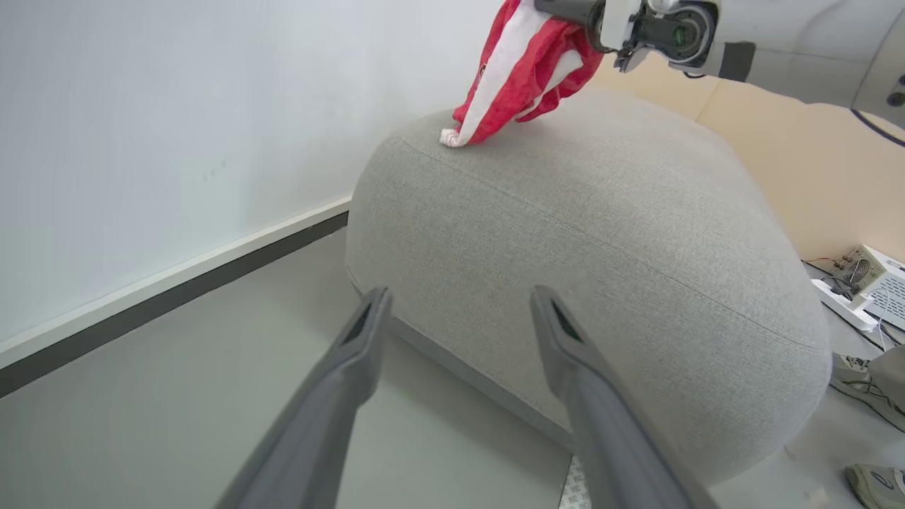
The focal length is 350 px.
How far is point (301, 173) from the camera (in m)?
0.602
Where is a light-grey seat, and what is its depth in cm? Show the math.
Pixel: (601, 233)
Edge pixels: (396, 130), (816, 406)
Size in pixels = √((816 - 396)² + (406 - 130)²) = 503 px
Actual size ≈ 51.2 cm
Depth = focal length × actual size / size in pixels = 350 × 51.2 / 503 = 35.6 cm
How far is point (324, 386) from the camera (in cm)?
7.3
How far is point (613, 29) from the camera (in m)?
0.293
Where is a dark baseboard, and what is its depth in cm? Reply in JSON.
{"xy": [183, 294], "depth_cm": 51.0}
